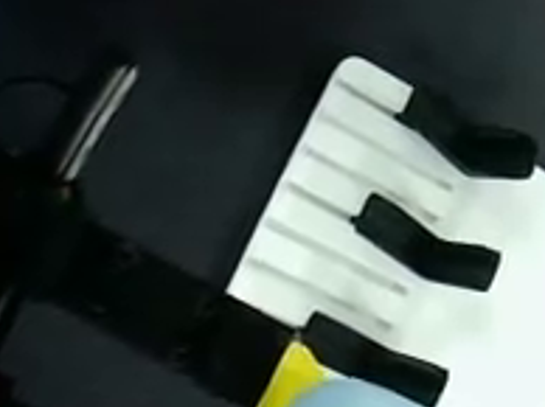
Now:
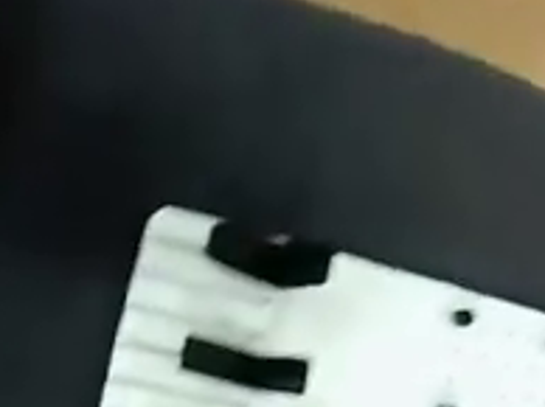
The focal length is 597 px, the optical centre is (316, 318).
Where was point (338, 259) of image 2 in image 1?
[536, 160]
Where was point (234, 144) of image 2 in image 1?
[435, 16]
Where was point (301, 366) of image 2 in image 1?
[494, 258]
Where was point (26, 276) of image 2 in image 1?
[179, 93]
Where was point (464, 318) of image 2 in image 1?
out of view
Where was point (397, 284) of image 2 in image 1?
out of view
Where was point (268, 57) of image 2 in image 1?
out of view
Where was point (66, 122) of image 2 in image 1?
out of view
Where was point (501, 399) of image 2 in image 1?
out of view
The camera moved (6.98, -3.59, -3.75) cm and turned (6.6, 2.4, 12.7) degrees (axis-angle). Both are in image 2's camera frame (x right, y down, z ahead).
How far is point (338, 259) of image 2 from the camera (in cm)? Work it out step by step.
In image 1: (536, 160)
Lens distortion: too large to triangulate
Depth by eye ≈ 35.5 cm
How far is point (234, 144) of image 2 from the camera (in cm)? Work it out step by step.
In image 1: (435, 16)
Lens distortion: too large to triangulate
Depth by eye ≈ 35.8 cm
